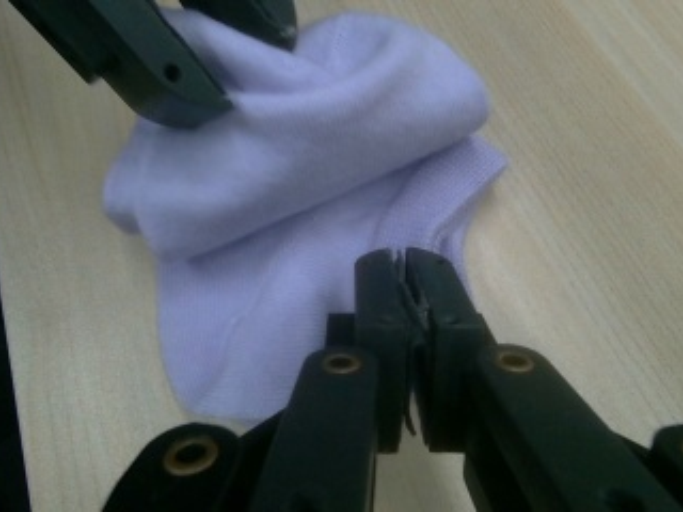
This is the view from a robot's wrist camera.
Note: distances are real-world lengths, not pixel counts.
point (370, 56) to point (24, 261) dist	11.0cm
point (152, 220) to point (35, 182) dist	6.6cm
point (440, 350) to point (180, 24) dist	7.3cm
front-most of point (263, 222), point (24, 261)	point (263, 222)
